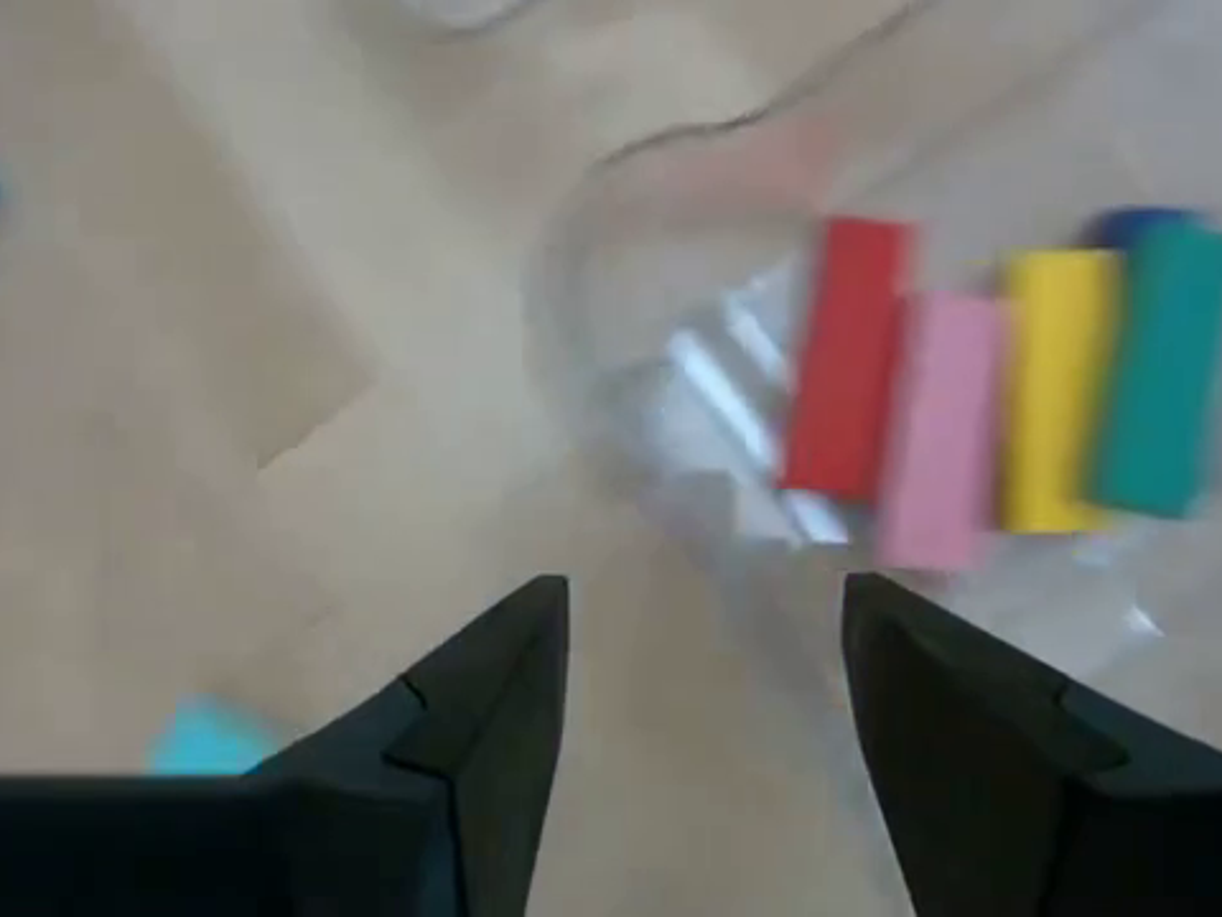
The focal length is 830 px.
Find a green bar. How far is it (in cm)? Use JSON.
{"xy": [1164, 362], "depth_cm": 20.6}
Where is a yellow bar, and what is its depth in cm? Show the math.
Pixel: (1057, 383)
Edge pixels: (1052, 530), (1064, 247)
Size in pixels = sqrt((1064 - 1052)^2 + (530 - 247)^2) = 283 px
Real size: about 7.5 cm
Distance from the camera = focal length * real size / size in pixels = 830 * 7.5 / 283 = 22.0 cm
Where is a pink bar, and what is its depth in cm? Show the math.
Pixel: (948, 431)
Edge pixels: (931, 568), (949, 294)
Size in pixels = sqrt((949 - 931)^2 + (568 - 294)^2) = 275 px
Real size: about 7.2 cm
Distance from the camera = focal length * real size / size in pixels = 830 * 7.2 / 275 = 21.7 cm
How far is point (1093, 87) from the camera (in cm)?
24.0
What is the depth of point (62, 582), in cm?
25.0
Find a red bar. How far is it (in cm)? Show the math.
Pixel: (851, 352)
Edge pixels: (829, 496), (864, 220)
Size in pixels = sqrt((864 - 829)^2 + (496 - 220)^2) = 278 px
Real size: about 7.5 cm
Distance from the camera = focal length * real size / size in pixels = 830 * 7.5 / 278 = 22.4 cm
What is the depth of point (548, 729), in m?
0.088
